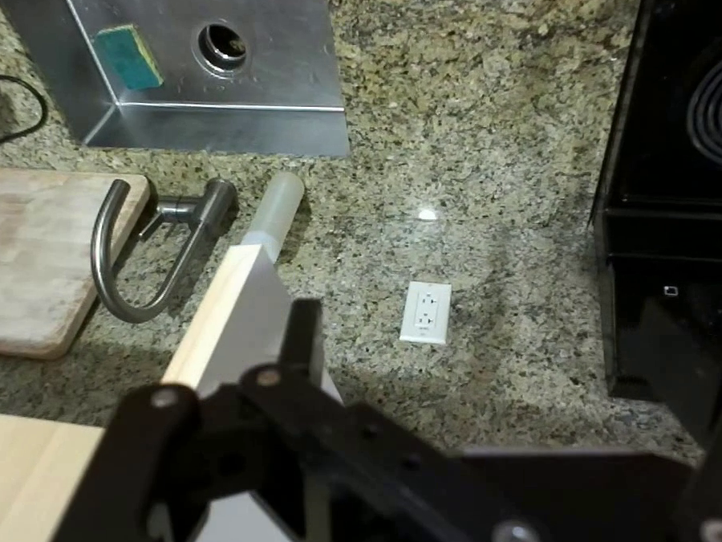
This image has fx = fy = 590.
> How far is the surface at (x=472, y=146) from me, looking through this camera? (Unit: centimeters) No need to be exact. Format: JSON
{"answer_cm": 92}
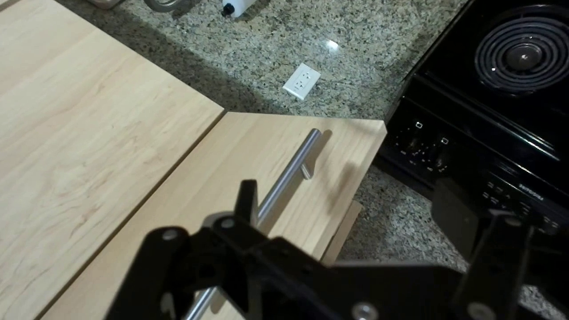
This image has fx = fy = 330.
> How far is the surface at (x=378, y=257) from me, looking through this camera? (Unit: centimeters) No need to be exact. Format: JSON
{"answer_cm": 76}
